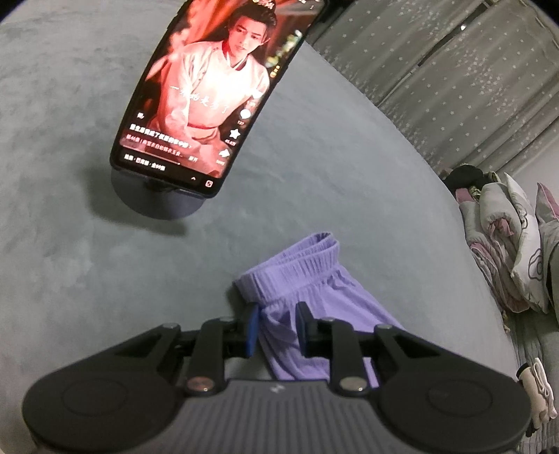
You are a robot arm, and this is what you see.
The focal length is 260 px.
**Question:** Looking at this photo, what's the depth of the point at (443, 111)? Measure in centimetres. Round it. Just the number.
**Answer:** 171

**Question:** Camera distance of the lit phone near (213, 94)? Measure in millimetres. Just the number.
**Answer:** 122

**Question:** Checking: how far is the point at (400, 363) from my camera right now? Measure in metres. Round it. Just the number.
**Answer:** 0.07

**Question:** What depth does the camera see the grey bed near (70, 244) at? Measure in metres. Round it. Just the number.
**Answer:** 0.12

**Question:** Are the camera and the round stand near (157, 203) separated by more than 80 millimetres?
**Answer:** Yes

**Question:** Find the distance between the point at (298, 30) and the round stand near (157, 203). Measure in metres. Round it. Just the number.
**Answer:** 0.15

